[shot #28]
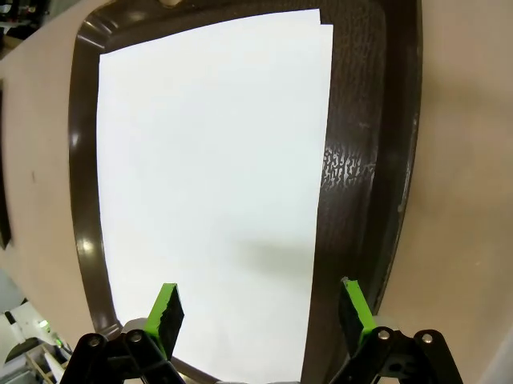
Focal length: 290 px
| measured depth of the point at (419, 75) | 11.5cm |
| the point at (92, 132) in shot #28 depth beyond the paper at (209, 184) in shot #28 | 4.6cm |
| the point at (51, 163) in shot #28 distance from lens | 32.1cm |
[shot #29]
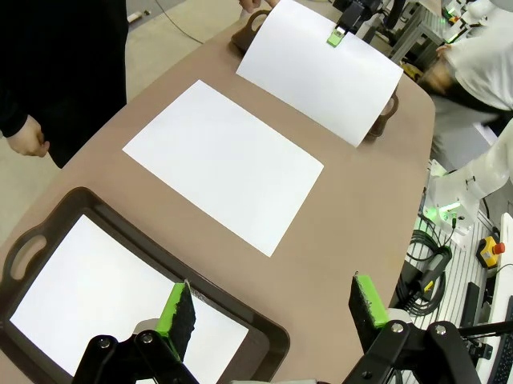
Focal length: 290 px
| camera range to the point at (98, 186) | 40.7cm |
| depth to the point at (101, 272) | 36.0cm |
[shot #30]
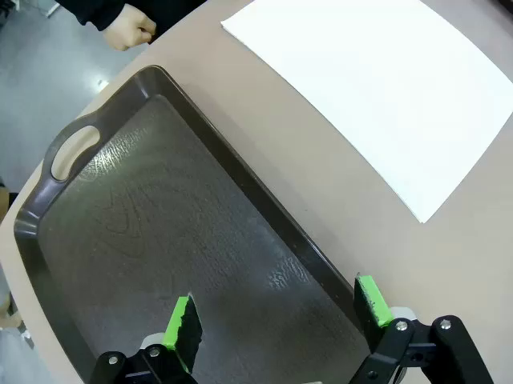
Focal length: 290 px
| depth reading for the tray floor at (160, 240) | 26.1cm |
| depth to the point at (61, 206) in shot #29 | 35.6cm |
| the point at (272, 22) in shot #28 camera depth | 15.6cm |
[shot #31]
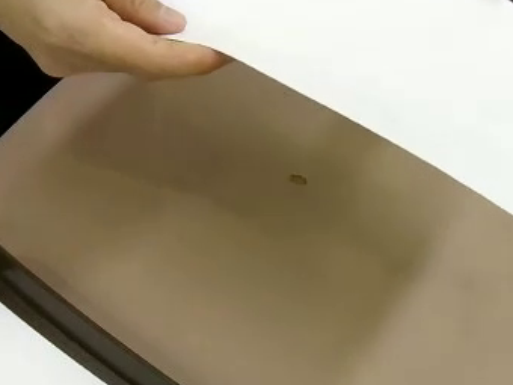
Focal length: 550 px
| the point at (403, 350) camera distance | 44.6cm |
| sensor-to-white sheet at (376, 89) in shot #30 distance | 25.1cm |
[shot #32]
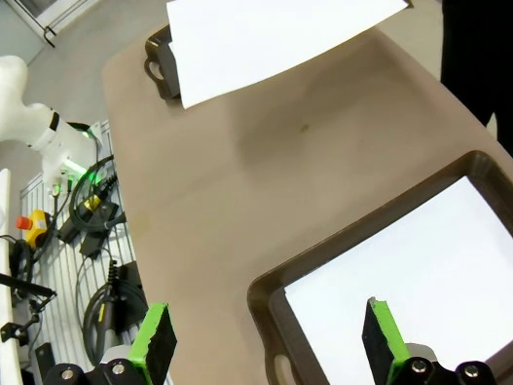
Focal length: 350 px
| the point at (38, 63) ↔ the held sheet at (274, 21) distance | 434.3cm |
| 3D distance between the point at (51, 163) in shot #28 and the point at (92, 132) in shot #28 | 13.9cm |
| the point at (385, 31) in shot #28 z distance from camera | 12.6cm |
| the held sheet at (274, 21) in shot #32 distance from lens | 44.8cm |
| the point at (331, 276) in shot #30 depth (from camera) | 21.3cm |
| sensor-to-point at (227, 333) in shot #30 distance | 23.7cm |
